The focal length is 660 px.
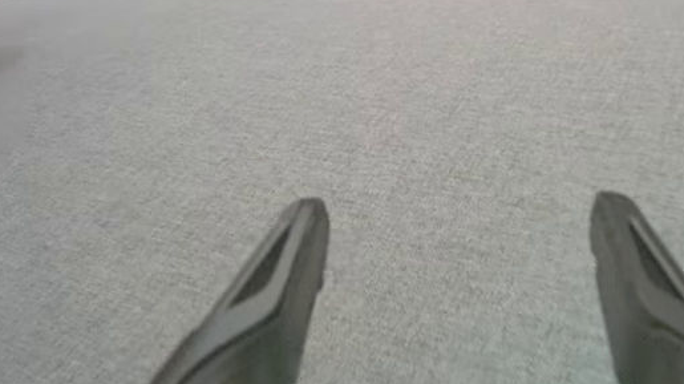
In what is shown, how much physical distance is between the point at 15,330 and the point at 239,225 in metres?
0.066

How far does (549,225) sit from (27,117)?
0.246m

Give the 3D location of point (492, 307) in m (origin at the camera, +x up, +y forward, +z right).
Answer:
(-0.027, 0.150, 0.035)

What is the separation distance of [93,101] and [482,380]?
0.232 m

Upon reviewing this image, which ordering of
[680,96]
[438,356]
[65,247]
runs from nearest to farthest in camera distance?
[438,356] → [680,96] → [65,247]

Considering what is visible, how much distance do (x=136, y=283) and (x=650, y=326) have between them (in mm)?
153

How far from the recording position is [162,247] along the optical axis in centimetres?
20.5

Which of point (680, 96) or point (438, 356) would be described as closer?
point (438, 356)

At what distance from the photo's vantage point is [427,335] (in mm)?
150

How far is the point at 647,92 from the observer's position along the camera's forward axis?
20.0 centimetres

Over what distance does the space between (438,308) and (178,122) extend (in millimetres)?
150

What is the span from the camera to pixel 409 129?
0.714 feet

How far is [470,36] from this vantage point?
0.896ft

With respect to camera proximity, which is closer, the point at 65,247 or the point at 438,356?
the point at 438,356

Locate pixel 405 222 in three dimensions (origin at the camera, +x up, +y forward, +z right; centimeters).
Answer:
(-0.8, 18.2, 1.8)

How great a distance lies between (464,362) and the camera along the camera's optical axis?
0.141 meters

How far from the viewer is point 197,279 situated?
18.9 cm

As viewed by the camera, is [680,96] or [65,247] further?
[65,247]

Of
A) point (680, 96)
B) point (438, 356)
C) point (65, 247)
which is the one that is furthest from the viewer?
point (65, 247)

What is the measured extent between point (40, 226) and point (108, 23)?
0.694 ft

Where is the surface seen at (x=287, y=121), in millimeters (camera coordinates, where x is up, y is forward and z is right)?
(26, 244, -19)

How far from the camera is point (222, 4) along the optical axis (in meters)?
0.396

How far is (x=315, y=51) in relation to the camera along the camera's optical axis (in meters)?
0.294
